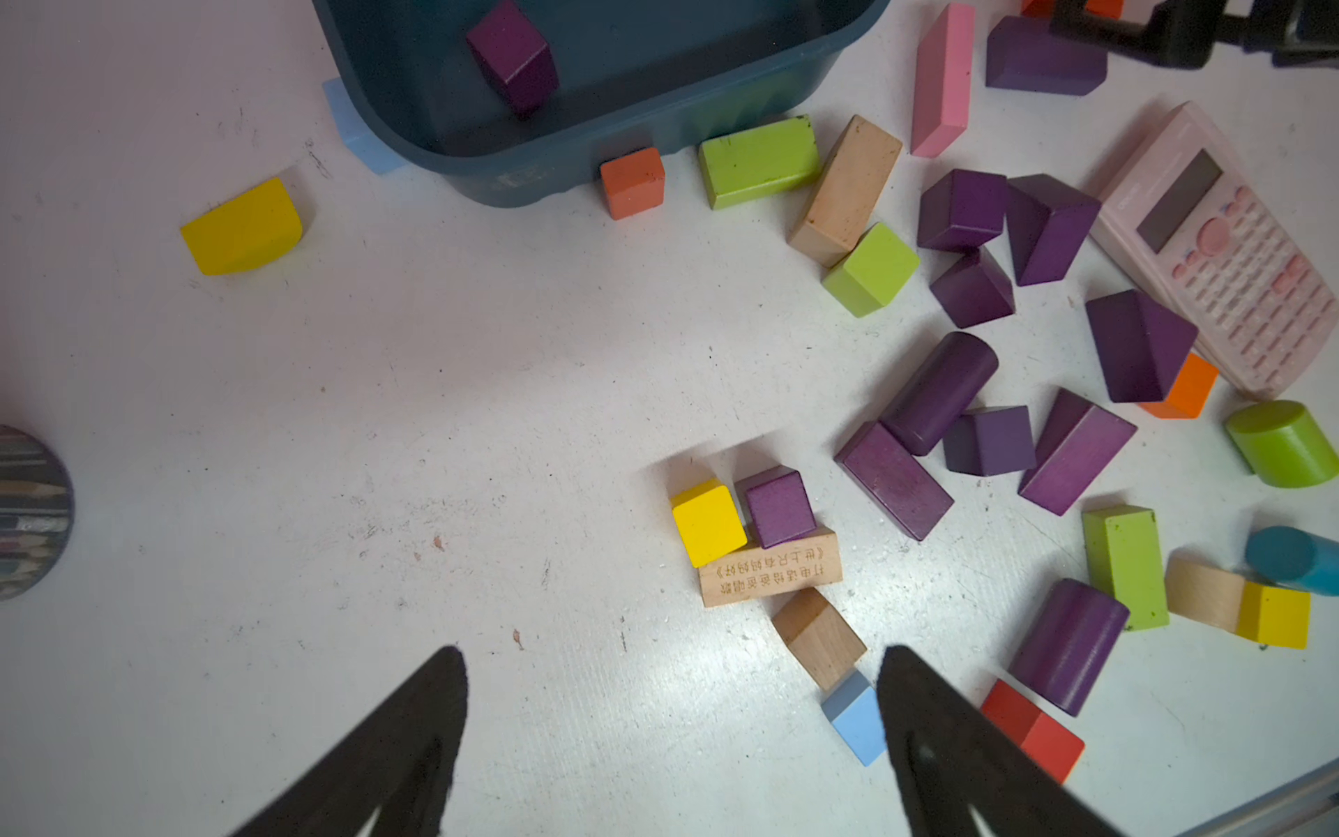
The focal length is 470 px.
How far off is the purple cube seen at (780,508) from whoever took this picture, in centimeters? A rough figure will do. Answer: About 23cm
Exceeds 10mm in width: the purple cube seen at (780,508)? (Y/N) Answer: Y
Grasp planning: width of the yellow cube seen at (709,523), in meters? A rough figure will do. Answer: About 0.03m
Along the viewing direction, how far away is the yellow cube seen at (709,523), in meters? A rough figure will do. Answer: About 0.22m
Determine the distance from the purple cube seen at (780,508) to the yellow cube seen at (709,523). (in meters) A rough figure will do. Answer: About 0.04m
